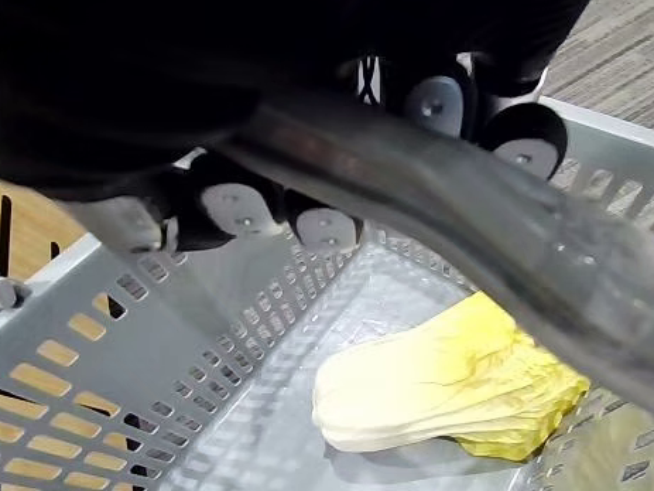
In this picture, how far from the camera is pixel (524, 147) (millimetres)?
Approximately 86 millimeters.
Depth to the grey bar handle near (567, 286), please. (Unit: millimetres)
Approximately 69 millimeters.
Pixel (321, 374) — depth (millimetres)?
Approximately 291 millimeters.
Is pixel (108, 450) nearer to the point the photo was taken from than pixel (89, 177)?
No.
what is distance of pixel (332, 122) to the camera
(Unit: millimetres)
Approximately 73 millimeters.
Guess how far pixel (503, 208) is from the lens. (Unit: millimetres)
Approximately 70 millimeters.
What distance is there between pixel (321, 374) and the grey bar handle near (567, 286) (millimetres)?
Approximately 240 millimeters.
